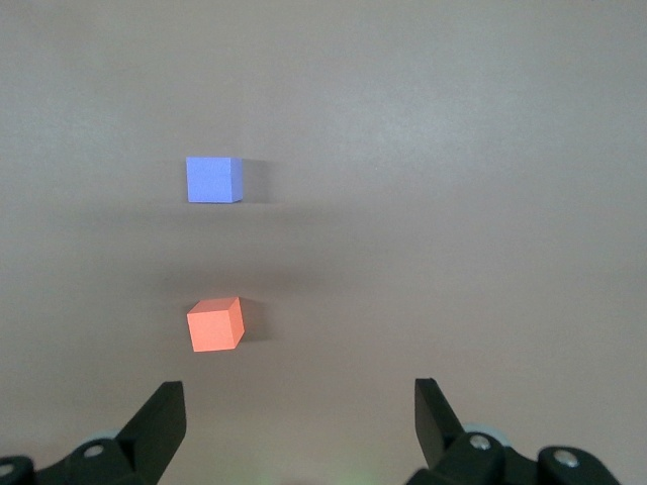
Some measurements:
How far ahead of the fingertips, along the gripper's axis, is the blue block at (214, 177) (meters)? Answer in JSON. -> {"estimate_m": 0.369}
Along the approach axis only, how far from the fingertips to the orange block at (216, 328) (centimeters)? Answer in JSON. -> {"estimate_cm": 39.3}
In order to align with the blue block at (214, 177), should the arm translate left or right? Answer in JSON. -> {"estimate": "left"}
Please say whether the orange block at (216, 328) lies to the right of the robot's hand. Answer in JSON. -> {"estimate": false}
